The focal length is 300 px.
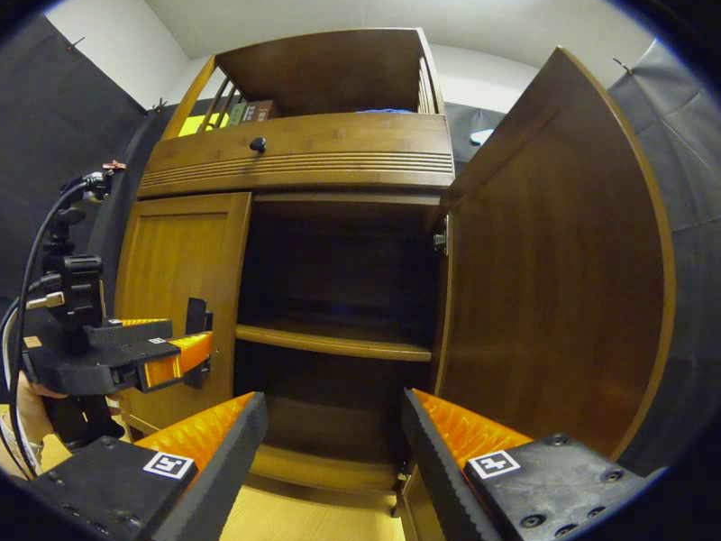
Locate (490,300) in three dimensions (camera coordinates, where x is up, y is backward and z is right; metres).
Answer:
(-0.028, -0.217, 0.106)

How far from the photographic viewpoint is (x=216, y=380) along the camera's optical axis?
348 millimetres

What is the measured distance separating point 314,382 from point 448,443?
640 mm

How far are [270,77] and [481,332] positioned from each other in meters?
0.889

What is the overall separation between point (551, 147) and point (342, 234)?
551 mm

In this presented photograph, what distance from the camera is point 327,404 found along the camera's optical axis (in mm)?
655

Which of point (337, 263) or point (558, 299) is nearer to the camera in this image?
point (558, 299)

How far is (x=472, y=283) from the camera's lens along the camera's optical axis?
25.8 cm

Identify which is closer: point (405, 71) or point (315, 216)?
point (315, 216)

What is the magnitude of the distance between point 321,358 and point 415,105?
2.875 ft

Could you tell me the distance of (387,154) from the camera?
36.8cm

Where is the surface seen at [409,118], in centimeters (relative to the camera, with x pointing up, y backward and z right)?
(25.9, -37.8, 8.0)

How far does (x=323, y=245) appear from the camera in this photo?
68.4 centimetres

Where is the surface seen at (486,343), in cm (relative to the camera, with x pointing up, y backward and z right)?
(-6.8, -21.4, 10.4)

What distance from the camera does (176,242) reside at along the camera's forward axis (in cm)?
38.8

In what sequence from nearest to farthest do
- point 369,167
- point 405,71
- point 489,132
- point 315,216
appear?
1. point 369,167
2. point 315,216
3. point 405,71
4. point 489,132

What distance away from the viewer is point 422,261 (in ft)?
2.205

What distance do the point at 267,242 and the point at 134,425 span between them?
578mm

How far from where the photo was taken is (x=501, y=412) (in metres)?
0.164

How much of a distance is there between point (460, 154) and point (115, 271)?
1414mm

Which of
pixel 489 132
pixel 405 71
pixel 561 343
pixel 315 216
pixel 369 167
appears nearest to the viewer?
pixel 561 343

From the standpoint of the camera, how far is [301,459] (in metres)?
0.413

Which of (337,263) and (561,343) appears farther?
(337,263)
